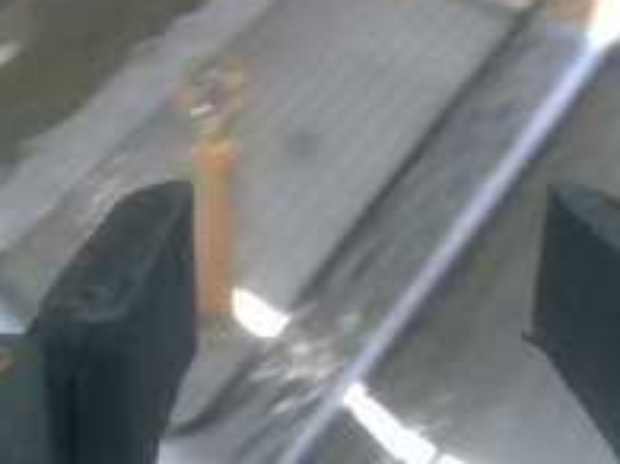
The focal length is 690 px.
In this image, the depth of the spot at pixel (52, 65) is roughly 0.296 metres.
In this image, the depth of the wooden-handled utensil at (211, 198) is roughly 0.286 metres.
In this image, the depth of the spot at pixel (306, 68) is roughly 0.327 metres.
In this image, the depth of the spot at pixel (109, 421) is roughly 0.070 metres.
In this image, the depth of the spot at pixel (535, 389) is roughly 0.238 metres.
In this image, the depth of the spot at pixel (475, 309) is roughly 0.255 metres.
